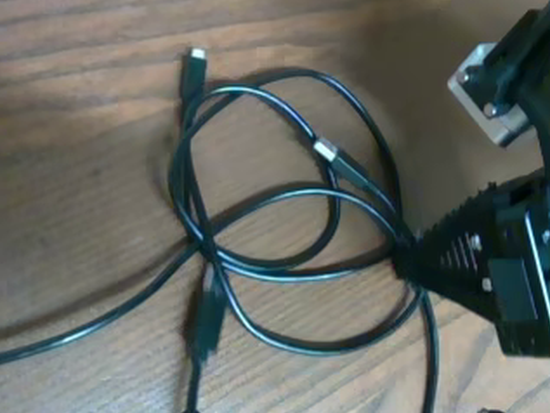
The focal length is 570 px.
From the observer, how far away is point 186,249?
0.897 ft

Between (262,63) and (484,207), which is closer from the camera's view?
(484,207)

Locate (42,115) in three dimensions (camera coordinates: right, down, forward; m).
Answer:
(-0.103, -0.040, 0.270)

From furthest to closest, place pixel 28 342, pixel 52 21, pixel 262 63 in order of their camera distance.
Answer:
pixel 262 63 → pixel 52 21 → pixel 28 342

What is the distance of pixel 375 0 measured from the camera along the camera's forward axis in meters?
0.36

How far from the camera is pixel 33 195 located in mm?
259

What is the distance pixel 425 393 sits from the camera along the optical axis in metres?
0.30

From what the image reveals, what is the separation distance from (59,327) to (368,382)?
0.15 metres

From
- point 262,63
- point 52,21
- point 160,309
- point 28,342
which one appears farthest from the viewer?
point 262,63

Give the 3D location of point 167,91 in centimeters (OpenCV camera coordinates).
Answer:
(-5.2, -5.7, 29.4)

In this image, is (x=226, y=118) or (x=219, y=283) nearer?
(x=219, y=283)

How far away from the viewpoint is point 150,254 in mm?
269

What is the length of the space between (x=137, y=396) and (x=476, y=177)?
236 millimetres

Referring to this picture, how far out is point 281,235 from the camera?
29.4 centimetres

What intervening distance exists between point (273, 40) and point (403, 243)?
13.5cm

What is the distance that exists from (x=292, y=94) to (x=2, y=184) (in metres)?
0.15

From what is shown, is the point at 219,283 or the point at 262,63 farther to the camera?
the point at 262,63

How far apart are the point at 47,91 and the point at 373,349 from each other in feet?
0.66

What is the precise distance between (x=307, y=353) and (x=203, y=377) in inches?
2.06

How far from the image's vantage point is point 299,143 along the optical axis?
31.2cm

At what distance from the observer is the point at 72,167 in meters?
0.27

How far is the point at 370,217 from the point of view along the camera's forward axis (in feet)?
1.03

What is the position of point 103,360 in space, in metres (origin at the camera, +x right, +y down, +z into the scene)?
(-0.073, 0.066, 0.249)
